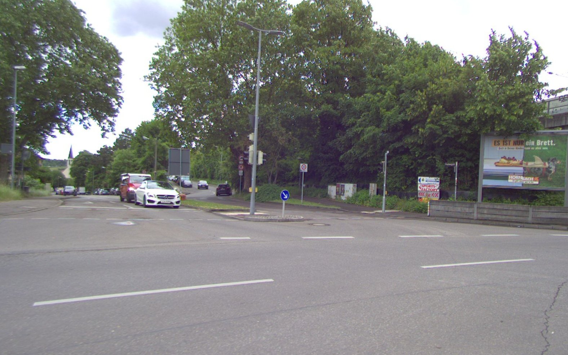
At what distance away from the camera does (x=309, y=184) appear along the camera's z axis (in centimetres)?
3793

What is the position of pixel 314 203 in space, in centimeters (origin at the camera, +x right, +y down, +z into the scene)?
(209, 172, 2423)

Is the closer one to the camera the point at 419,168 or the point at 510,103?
the point at 510,103

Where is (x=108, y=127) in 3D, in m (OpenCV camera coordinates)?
(-15.62, -4.27, 31.67)

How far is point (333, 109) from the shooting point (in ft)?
104

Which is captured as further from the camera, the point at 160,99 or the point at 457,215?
the point at 160,99

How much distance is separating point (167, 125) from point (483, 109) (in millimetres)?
26784

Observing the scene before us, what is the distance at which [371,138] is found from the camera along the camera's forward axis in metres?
25.6

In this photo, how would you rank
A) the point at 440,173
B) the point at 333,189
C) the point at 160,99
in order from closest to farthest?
1. the point at 440,173
2. the point at 333,189
3. the point at 160,99

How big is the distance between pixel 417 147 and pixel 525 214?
723 centimetres

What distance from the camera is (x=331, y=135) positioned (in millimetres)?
34757

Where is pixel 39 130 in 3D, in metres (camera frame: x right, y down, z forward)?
(-21.82, -4.01, 31.84)

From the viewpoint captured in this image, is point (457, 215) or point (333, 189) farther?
point (333, 189)

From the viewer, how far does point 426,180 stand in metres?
21.3

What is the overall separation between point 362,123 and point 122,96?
22.5 m

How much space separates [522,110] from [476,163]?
338cm

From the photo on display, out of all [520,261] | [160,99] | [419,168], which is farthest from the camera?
[160,99]

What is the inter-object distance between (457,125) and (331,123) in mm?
15987

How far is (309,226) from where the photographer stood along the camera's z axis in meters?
11.3

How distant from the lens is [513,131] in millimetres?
18174

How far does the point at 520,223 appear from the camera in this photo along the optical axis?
15270 mm

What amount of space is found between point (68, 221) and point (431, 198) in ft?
51.1

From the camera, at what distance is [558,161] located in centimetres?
1765
